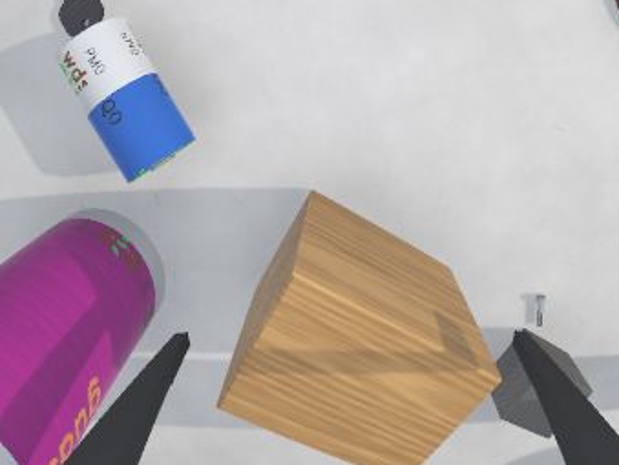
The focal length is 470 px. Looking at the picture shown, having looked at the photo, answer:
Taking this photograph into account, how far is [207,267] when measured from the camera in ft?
0.715

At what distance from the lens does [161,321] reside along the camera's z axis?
230mm

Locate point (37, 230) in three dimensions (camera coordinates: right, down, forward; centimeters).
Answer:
(-14.2, -0.6, 21.7)

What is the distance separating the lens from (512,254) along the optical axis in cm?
20.6

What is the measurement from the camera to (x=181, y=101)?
19.2 cm

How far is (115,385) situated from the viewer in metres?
0.248

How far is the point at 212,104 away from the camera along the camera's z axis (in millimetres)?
192

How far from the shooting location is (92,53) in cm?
15.5

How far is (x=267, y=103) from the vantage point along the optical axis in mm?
191
